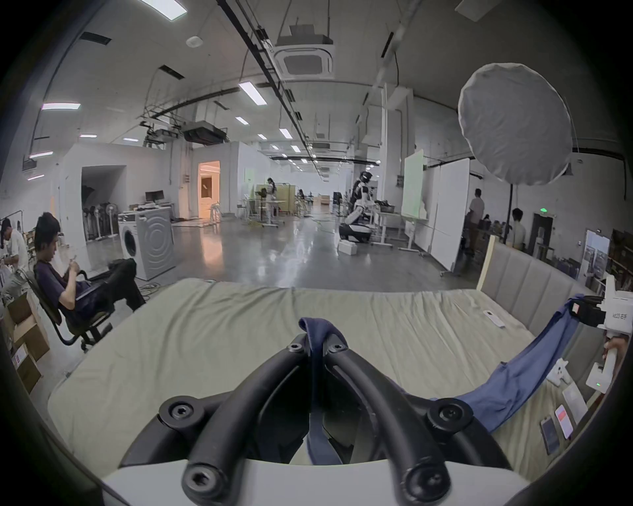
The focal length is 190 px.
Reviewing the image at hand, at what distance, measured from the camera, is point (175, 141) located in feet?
16.195

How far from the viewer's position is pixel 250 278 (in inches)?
85.74

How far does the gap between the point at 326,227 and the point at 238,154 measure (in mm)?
4328

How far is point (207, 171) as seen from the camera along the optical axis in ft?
20.376

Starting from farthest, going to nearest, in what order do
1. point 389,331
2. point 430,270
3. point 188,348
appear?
point 430,270, point 389,331, point 188,348

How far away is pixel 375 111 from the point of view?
5.232 meters

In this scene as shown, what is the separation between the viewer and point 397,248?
3.741 m

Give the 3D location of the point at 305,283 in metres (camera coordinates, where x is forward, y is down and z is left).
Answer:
(2.141, 0.344, 0.134)

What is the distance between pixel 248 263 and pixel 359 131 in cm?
686.0

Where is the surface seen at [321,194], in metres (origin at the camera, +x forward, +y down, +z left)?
(6.986, -2.286, -0.185)

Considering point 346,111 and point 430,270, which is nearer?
point 430,270

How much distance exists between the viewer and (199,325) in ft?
2.045

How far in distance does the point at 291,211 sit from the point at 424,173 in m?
4.825

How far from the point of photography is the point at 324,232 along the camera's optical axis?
4.916m

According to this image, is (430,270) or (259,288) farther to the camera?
(430,270)

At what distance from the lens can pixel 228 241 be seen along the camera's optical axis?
148.00 inches

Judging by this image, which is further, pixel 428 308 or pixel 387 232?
pixel 387 232

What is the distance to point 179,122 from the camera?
14.493 ft

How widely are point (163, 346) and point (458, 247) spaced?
319.9cm

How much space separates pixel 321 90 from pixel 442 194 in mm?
5361

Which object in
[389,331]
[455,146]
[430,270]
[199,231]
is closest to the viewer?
[389,331]

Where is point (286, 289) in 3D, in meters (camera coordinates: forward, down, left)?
(0.980, 0.189, 0.158)

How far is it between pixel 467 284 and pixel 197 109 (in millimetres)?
9117
